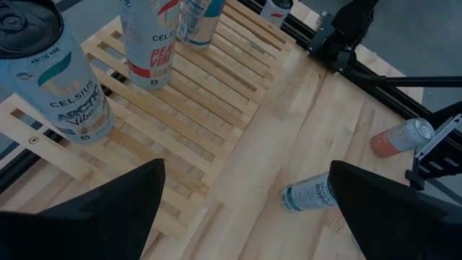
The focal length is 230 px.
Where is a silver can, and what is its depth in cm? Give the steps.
Location: (307, 195)
Edge pixels: (303, 180), (310, 209)
Apparent span = √((310 − 303)² + (209 − 180)²) = 30 px
Physical span ≈ 5.1 cm
Depth = focal length × physical span / apparent span = 230 × 5.1 / 30 = 39.1 cm
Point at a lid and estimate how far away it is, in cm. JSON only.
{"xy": [31, 18], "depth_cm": 14.6}
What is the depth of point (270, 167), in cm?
51.9
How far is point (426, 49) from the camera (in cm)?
256.5
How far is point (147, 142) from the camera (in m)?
0.297
